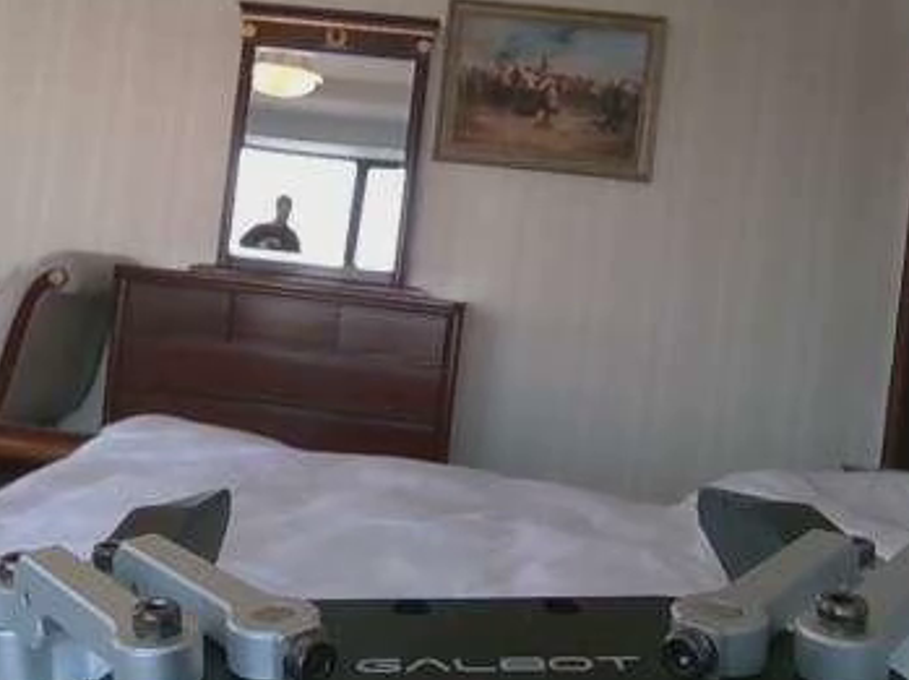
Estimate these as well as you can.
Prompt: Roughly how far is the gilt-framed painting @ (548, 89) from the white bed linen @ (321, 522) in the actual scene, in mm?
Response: 2709 millimeters

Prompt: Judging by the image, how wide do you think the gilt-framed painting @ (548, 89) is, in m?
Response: 0.770 meters

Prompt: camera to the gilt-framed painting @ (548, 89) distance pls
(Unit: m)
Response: 3.720 meters

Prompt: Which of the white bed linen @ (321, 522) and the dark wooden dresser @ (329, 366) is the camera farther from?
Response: the dark wooden dresser

